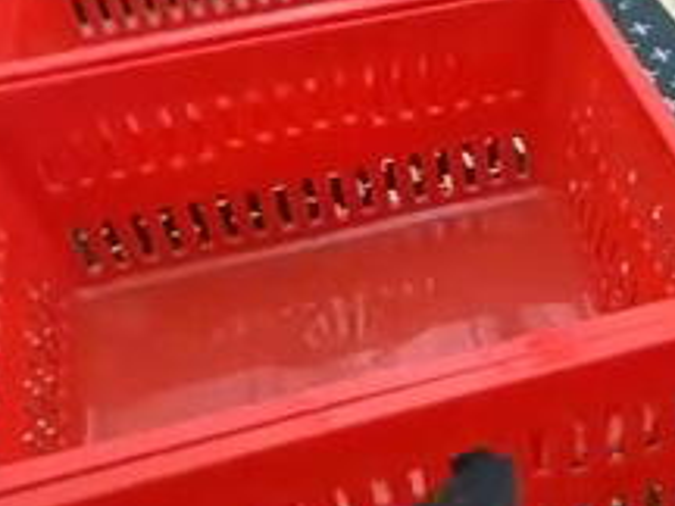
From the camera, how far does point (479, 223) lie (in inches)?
11.06

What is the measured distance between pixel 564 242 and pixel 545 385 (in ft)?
0.365

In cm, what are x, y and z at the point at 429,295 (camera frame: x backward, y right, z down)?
(-26.6, 2.4, 1.1)

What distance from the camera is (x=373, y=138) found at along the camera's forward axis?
27.3 centimetres

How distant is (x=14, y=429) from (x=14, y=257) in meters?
0.049

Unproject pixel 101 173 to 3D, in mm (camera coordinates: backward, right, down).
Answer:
(-270, -56, -19)

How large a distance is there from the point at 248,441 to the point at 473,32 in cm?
13.3

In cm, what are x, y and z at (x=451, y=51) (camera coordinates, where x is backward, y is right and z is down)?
(-25.9, 2.9, -5.1)

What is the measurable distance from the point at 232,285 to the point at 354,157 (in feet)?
0.153

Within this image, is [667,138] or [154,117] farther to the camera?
[154,117]

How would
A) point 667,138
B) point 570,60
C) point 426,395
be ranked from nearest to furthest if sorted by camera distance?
point 426,395 → point 667,138 → point 570,60

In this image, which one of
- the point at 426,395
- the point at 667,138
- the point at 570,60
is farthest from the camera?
the point at 570,60

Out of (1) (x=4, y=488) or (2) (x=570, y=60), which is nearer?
(1) (x=4, y=488)

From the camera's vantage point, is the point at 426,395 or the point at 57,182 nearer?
the point at 426,395

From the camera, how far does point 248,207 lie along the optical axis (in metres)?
0.282

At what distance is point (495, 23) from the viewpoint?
0.255 metres

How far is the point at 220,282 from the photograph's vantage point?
28.1cm

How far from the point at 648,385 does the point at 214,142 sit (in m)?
0.140

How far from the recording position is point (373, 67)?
26.0cm

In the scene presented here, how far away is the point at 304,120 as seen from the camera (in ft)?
0.879

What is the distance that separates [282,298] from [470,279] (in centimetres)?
4.9

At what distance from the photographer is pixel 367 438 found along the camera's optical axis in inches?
6.51

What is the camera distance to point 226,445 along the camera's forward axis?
166 mm
